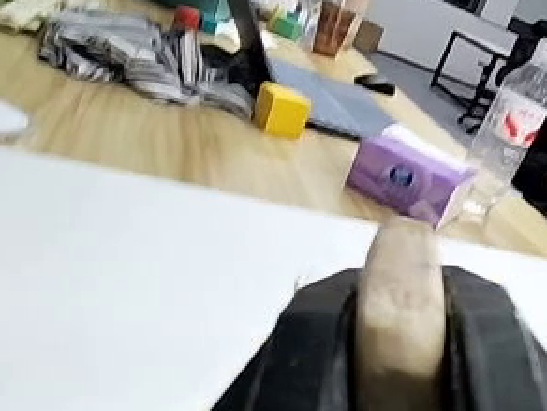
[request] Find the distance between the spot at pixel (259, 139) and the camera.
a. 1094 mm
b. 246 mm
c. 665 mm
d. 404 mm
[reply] c. 665 mm
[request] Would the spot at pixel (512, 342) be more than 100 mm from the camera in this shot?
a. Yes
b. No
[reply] b. No
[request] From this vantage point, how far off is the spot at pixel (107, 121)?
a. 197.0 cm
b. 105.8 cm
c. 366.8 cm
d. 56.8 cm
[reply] d. 56.8 cm
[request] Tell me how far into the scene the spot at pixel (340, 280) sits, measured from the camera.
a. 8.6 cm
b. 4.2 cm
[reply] a. 8.6 cm
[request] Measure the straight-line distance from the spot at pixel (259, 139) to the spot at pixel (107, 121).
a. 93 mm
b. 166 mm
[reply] b. 166 mm
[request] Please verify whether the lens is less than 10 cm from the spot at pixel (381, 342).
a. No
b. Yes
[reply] b. Yes
